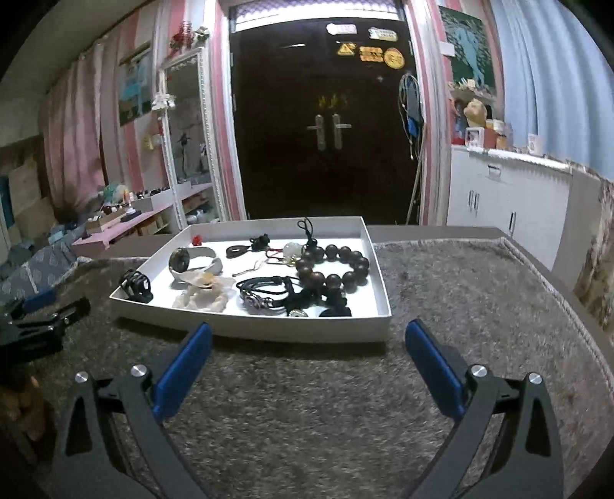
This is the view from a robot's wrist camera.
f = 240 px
The spot at column 259, row 147 lies at roughly 1.67 m from the camera.
The distance from the spot at column 259, row 147 to the white tray at column 269, row 330 is 1.75 m.
The picture puts the white tray at column 269, row 330 at a depth of 0.20 m.
The spot at column 164, row 103 appears at a camera distance of 1.19 m.
The spot at column 370, row 206 has a depth from the camera of 1.79 m.
In this photo, of the spot at column 180, row 253 and the spot at column 220, row 290, the more distant one is the spot at column 180, row 253.
